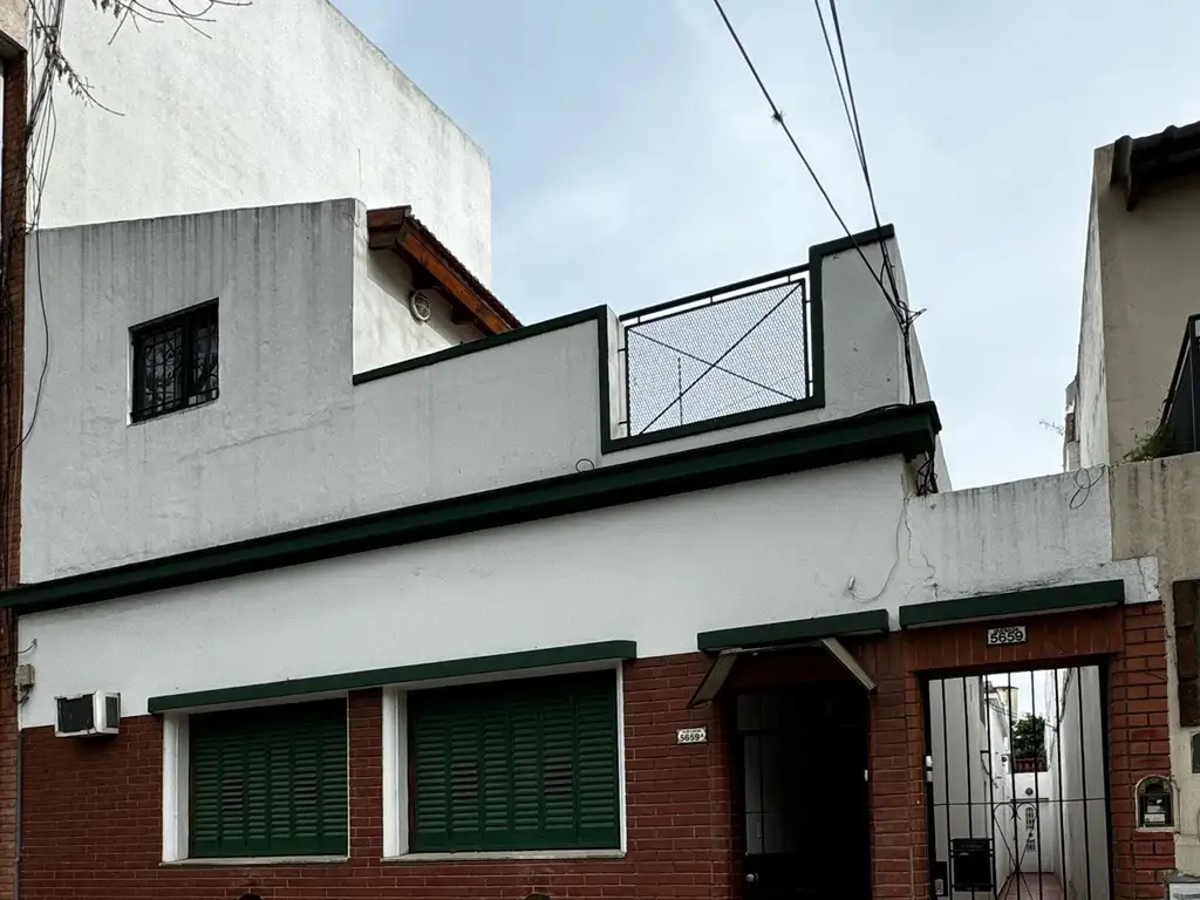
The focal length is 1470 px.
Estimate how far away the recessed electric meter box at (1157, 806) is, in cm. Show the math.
Opposite edges: (1154, 776), (1154, 829)
Physical size ≈ 28.9 cm
Size in pixels = 829 - 776 = 53 px
Depth = focal length · physical size / size in pixels = 1470 · 28.9 / 53 = 801.6 cm
